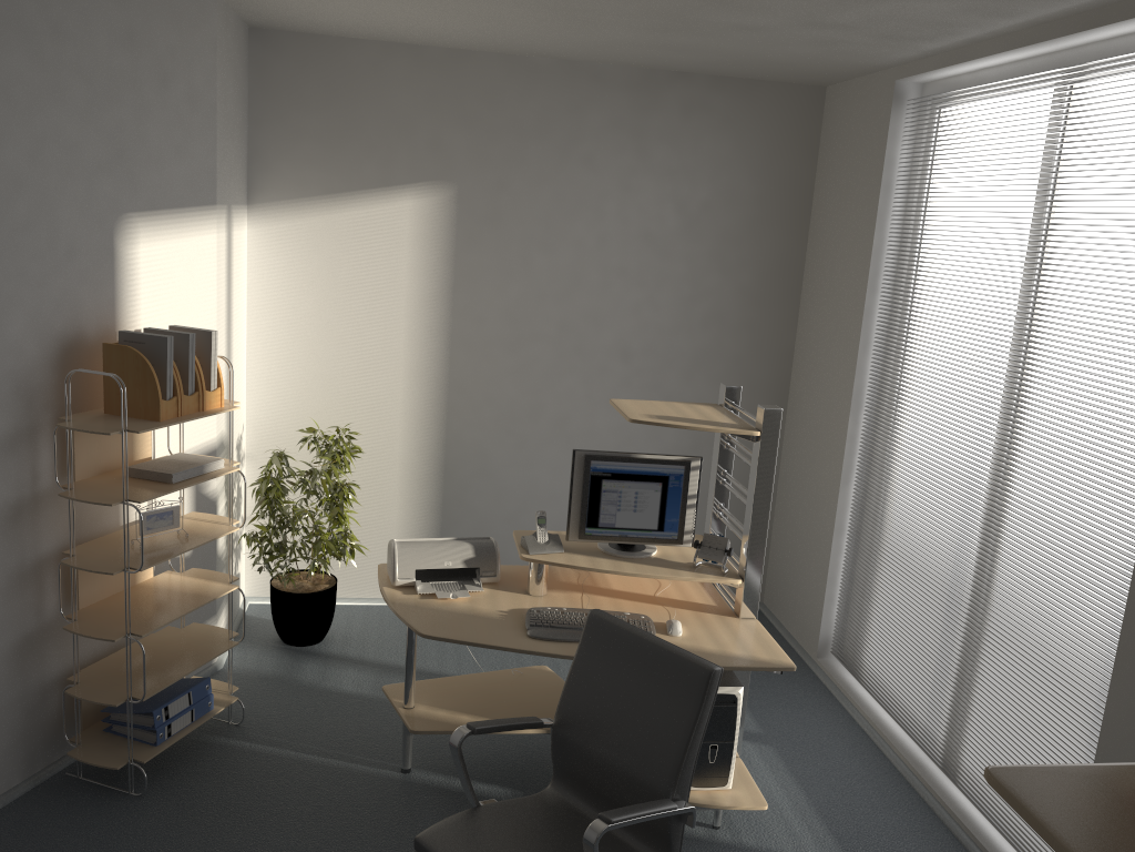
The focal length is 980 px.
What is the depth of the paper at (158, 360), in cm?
358.5
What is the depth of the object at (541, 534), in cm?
394.2
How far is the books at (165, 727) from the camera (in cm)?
389.0
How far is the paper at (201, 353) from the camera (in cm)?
381.5
